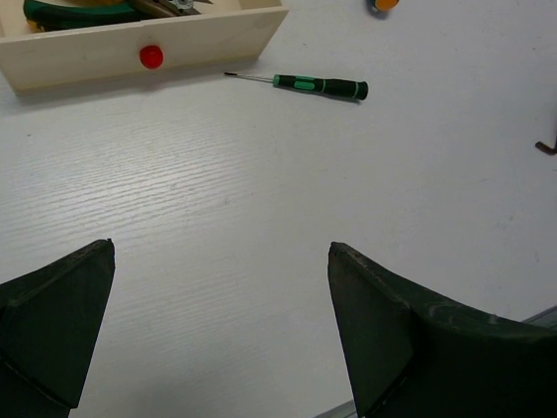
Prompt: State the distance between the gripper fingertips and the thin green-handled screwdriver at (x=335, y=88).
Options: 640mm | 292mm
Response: 292mm

